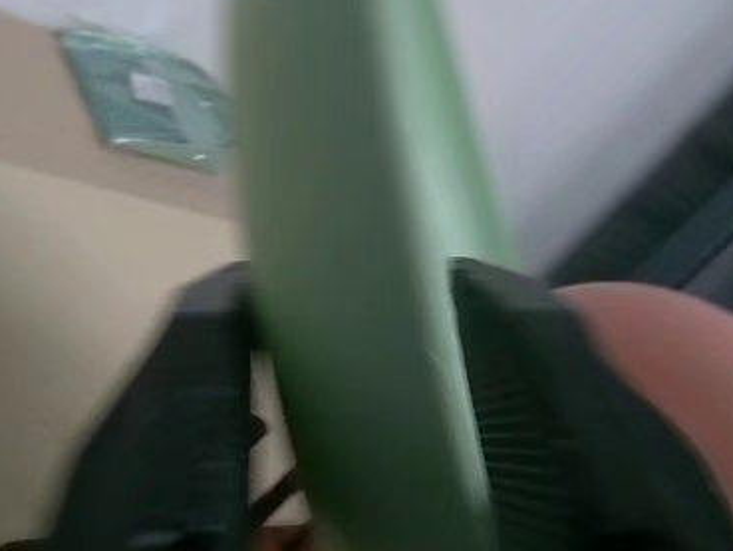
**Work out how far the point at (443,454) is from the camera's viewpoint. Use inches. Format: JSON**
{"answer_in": 2.8}

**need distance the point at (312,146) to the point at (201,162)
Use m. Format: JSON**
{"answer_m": 0.488}

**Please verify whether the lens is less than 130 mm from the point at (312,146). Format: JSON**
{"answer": true}

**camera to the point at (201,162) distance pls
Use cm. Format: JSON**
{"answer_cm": 54.2}

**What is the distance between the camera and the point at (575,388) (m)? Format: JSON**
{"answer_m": 0.069}

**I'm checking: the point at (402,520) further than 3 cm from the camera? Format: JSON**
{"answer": true}

